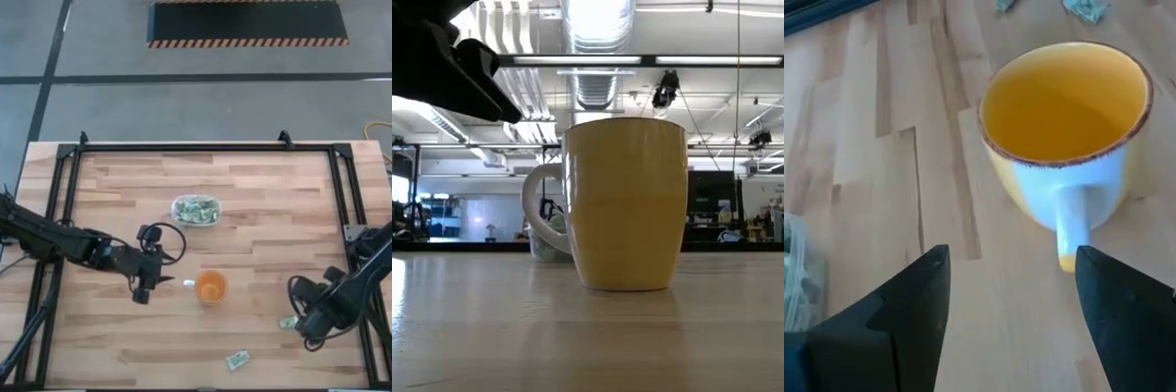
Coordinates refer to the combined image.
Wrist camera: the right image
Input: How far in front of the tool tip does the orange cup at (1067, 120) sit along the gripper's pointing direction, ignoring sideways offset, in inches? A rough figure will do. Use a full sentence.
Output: Only counting the approach direction, the orange cup at (1067, 120) is forward of the fingertip plane by 5 inches.
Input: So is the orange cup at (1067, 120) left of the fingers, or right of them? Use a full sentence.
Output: For alignment with the orange cup at (1067, 120), the direction of travel is right.
